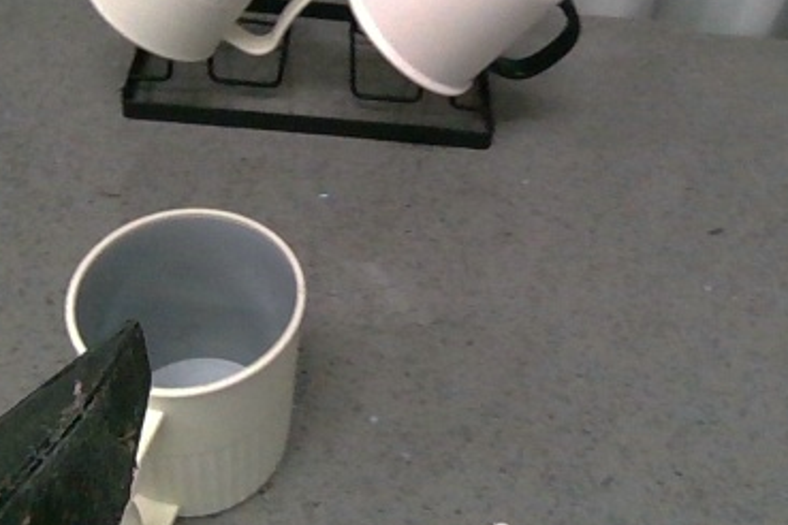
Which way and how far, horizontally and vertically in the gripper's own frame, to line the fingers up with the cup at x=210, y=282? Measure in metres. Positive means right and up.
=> (-0.092, -0.150)
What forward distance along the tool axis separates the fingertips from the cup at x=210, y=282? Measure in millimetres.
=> 198
